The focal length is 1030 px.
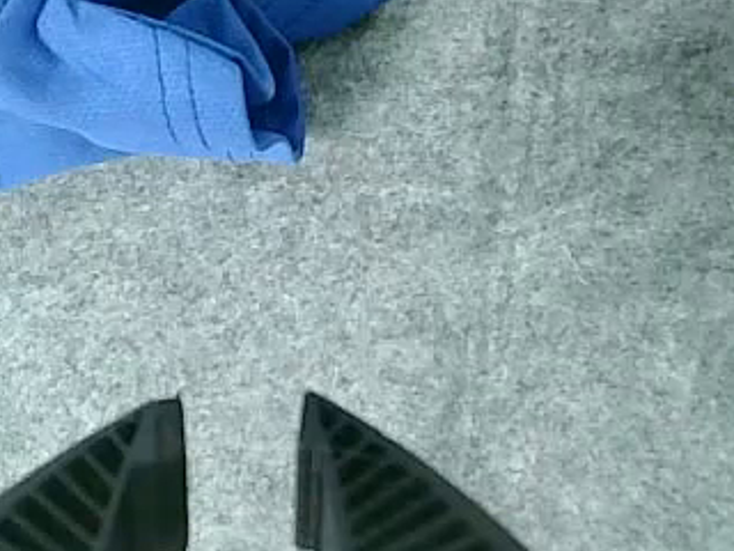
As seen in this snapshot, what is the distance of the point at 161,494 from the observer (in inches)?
4.72

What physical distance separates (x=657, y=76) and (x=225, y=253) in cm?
11.6

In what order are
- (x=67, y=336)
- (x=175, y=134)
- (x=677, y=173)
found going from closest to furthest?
(x=175, y=134)
(x=677, y=173)
(x=67, y=336)

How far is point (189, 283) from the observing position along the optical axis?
277 millimetres

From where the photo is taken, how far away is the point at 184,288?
27.8 cm

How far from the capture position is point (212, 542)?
28.0 cm

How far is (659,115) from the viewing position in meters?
0.256

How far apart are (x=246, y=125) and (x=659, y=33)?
0.375 feet

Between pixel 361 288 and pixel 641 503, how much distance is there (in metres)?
0.085

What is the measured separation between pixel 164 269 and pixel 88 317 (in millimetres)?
27

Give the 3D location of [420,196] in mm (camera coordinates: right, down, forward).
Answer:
(14, -20, 265)

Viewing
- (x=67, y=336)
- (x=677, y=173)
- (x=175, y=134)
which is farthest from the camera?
(x=67, y=336)

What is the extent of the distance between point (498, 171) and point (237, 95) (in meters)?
0.092

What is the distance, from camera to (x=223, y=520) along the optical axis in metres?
0.279

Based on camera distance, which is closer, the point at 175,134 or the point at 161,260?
the point at 175,134

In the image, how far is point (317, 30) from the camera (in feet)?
0.866

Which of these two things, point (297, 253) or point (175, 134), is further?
point (297, 253)

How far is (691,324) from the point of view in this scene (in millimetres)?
257

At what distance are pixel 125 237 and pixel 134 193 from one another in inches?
0.49

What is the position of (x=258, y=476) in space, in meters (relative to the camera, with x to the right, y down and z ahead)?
(-0.029, 0.054, 0.277)

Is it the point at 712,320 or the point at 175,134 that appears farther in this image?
the point at 712,320

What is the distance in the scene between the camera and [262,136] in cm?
21.5

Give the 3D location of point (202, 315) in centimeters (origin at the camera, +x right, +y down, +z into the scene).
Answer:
(-4.4, 1.1, 27.7)
